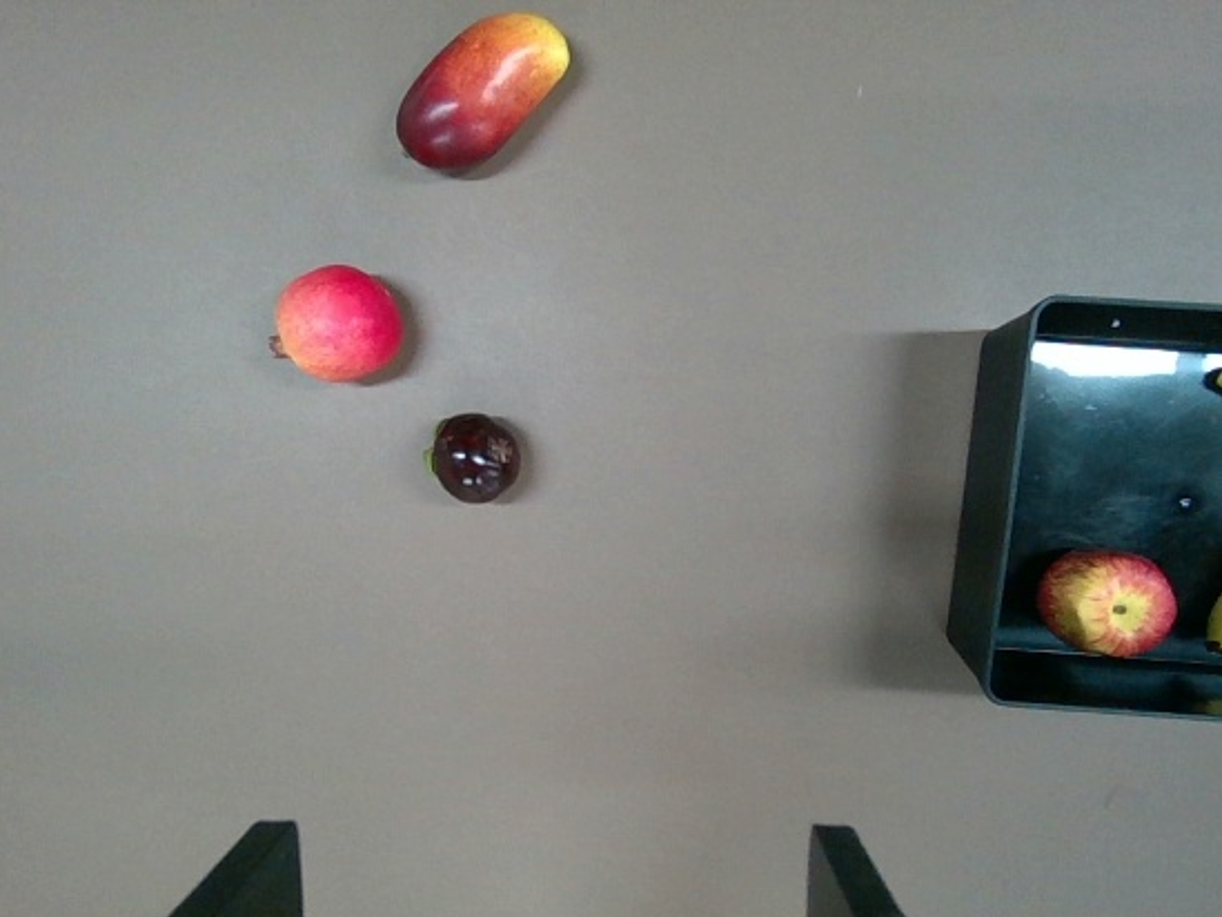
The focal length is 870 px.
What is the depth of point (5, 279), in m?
0.623
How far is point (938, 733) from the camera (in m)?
0.631
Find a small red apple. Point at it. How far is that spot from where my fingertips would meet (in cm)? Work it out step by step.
Where the fingertips would meet: at (553, 869), depth ≈ 16.4 cm
Small red apple: at (1102, 599), depth ≈ 54.4 cm
Ahead = object depth - fingertip depth = 54.4 - 16.4 = 38.0 cm
Right of the fingertips ≈ 32.4 cm
Down from the fingertips ≈ -2.7 cm
Straight-line distance = √(ahead² + right² + down²) = √(38.0² + 32.4² + (-2.7)²) = 50.0 cm
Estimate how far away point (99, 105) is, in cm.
60.0
